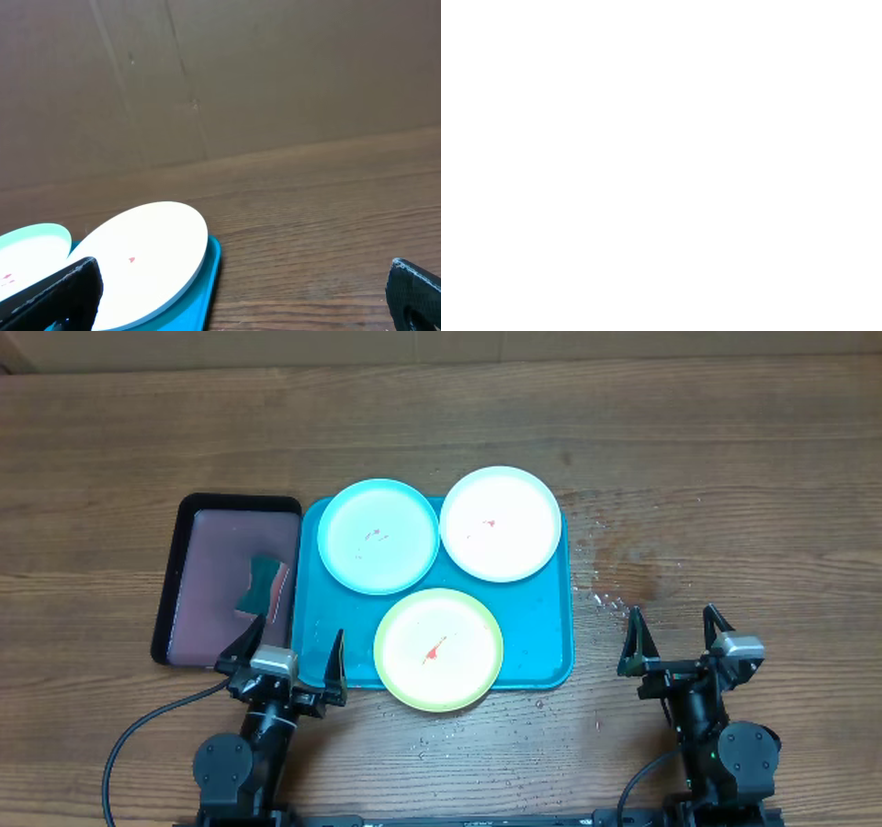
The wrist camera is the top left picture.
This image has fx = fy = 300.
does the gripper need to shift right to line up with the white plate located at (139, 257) No.
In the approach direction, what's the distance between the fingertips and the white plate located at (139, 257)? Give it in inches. 8.5 inches forward.
